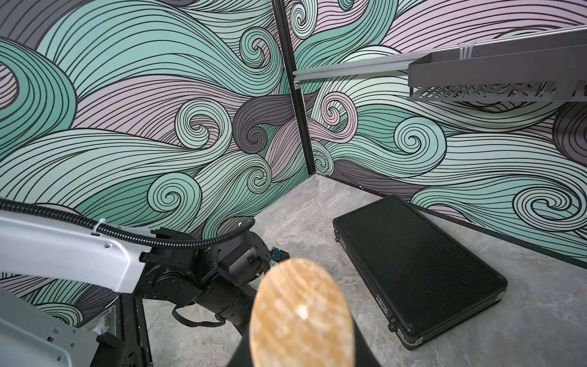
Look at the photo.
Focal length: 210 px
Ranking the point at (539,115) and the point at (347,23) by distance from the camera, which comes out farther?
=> The point at (347,23).
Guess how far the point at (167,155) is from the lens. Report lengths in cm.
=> About 60.1 cm.
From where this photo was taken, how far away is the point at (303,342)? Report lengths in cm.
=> About 6.7 cm.
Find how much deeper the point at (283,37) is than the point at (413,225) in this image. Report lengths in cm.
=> About 22.9 cm.
